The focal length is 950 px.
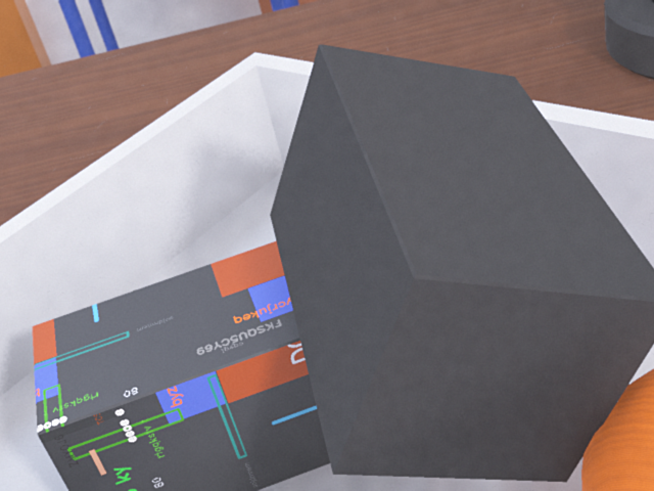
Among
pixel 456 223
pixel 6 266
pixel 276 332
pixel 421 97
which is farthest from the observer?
pixel 6 266

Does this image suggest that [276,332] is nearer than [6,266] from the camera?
Yes

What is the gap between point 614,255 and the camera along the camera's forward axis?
28.3 cm

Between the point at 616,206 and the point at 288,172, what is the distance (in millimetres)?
161

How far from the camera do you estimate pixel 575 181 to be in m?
0.315

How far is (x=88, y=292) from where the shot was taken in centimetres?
49.7

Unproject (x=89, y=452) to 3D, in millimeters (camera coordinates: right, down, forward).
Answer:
(-89, 77, 352)

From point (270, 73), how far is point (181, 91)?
0.639 feet

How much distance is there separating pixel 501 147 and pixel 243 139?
0.855 feet

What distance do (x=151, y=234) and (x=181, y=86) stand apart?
24.0 centimetres

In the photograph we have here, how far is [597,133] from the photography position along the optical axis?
421 mm

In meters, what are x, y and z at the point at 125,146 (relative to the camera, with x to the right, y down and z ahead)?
(-0.107, -0.052, 0.501)

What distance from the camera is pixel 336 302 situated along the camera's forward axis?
303mm

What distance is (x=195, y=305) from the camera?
38.2cm

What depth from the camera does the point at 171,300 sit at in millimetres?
388

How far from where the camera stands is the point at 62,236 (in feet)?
1.559

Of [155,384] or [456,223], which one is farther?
[155,384]
